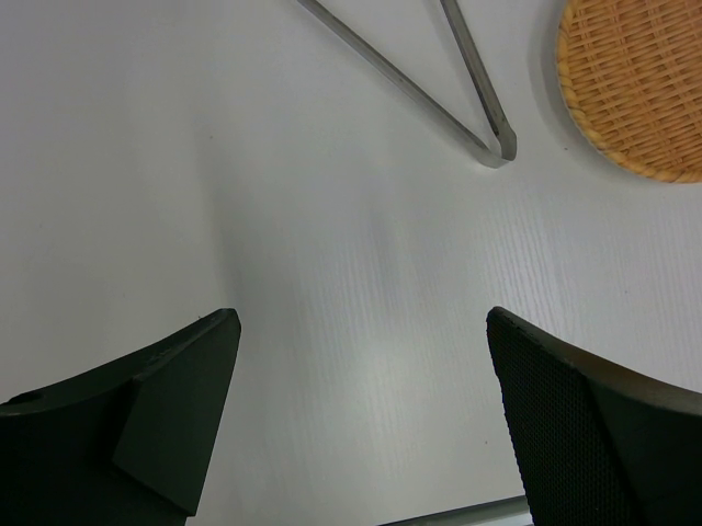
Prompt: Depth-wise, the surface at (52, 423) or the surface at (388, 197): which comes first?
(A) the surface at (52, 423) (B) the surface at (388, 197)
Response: A

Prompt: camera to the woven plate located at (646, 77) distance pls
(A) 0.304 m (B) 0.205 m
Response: A

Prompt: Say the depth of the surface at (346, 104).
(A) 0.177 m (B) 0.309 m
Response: B

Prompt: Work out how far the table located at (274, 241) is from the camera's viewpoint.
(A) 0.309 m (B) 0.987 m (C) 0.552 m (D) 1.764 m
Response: A

